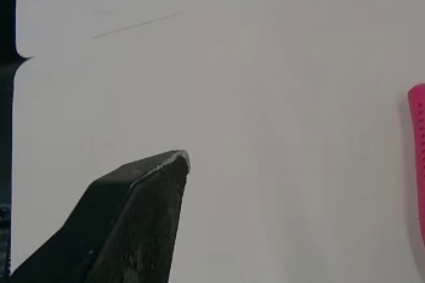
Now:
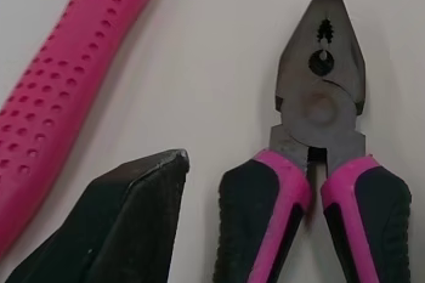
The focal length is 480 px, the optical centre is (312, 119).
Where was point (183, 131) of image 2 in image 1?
out of view
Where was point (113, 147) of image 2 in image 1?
out of view
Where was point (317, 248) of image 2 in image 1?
out of view
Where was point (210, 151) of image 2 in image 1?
out of view
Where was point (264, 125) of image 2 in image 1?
out of view
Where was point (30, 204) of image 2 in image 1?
out of view
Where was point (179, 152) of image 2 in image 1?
on the gripper
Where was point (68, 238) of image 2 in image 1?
on the gripper
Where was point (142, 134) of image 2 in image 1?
out of view
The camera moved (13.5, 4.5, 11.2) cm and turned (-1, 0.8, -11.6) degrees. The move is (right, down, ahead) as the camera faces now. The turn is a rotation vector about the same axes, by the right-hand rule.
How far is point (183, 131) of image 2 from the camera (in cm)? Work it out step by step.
Same point in image 1: out of view, so can't triangulate
Estimated depth ≈ 14.4 cm
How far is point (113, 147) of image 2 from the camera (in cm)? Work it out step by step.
Same point in image 1: out of view, so can't triangulate
Estimated depth ≈ 14.1 cm
